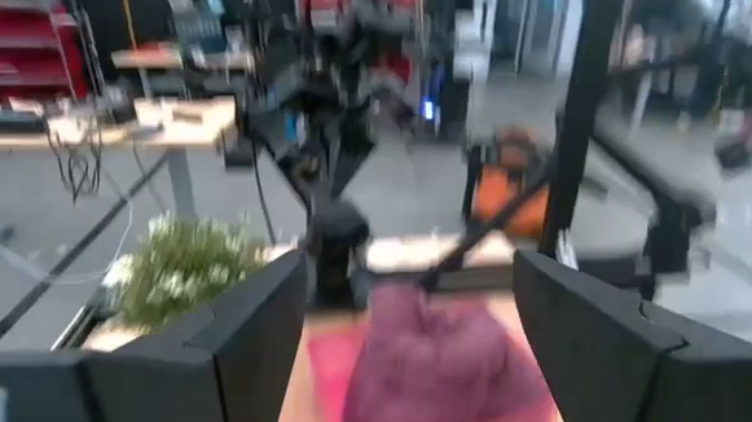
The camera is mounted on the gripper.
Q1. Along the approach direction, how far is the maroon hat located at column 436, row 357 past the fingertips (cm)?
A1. 23.5cm

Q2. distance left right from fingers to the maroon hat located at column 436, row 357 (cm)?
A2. right by 5.0cm

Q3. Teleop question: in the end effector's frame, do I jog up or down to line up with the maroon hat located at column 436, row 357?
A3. down

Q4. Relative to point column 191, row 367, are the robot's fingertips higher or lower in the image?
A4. higher

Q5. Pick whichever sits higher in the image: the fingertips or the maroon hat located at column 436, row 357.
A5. the fingertips

